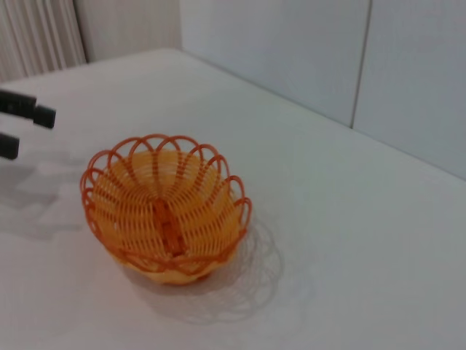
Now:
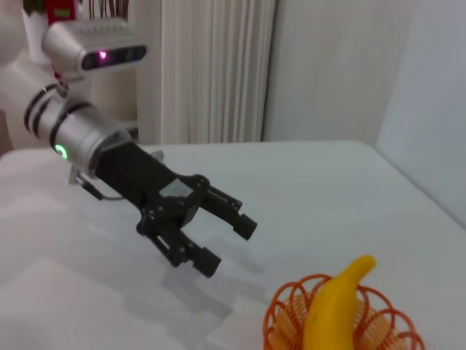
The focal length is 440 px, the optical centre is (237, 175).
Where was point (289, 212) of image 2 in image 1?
[106, 113]
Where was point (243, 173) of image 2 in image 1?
[53, 92]
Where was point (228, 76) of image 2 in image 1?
[35, 31]
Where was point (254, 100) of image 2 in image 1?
[72, 53]
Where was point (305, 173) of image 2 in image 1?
[118, 80]
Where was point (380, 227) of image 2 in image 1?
[192, 106]
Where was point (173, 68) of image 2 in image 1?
out of view
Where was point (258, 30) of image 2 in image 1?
out of view
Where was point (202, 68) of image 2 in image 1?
[1, 28]
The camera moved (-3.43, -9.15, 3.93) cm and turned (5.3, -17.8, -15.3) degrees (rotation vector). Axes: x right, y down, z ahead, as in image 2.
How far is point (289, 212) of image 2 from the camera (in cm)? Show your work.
Match in image 1: (106, 113)
Lens distortion: small
With the camera's turn undone = (106, 113) rotated by (-5.3, 17.8, 15.3) degrees = (260, 142)
Disparity in y = 142 - 212 = -70 px
Pixels from centre = 142 - 175 = -33 px
Depth = (focal length * move down - pixels from centre * move ahead) / disparity = (440 * (-9.15) - (-33) * 3.93) / (-70) = (-4026 - (-129.69)) / (-70) = -3896.31 / (-70) = 55.7 cm
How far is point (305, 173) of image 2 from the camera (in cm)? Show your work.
Match in image 1: (118, 80)
Lens distortion: small
With the camera's turn undone = (118, 80) rotated by (-5.3, 17.8, 15.3) degrees = (279, 115)
Disparity in y = 115 - 173 = -58 px
Pixels from centre = 115 - 175 = -60 px
Depth = (focal length * move down - pixels from centre * move ahead) / disparity = (440 * (-9.15) - (-60) * 3.93) / (-58) = (-4026 - (-235.8)) / (-58) = -3790.2 / (-58) = 65.3 cm
